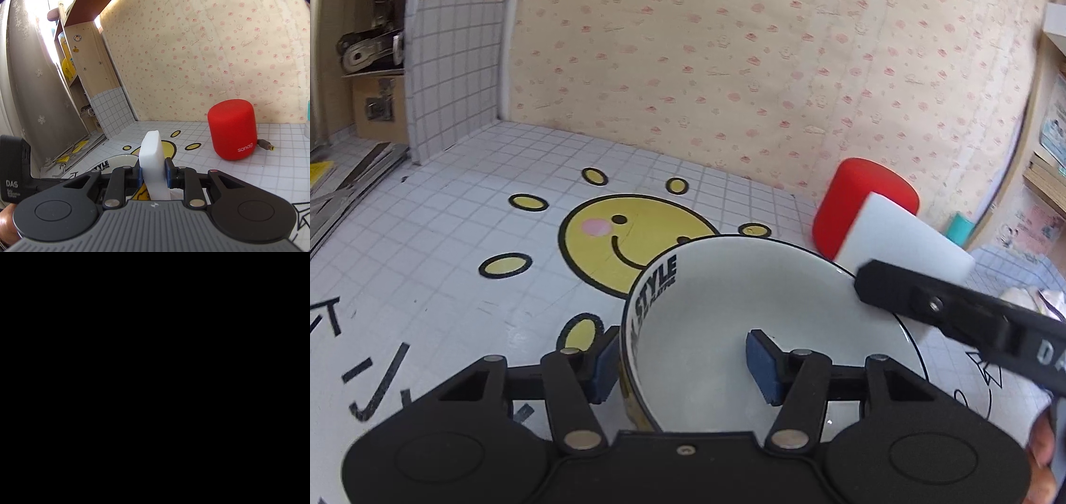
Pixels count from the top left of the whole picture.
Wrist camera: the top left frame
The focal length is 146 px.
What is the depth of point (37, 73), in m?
0.410
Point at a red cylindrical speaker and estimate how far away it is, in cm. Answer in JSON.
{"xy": [232, 132], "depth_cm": 18.0}
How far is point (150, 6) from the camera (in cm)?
26.9
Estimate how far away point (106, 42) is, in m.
0.457
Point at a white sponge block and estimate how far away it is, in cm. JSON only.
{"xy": [152, 161], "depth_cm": 10.8}
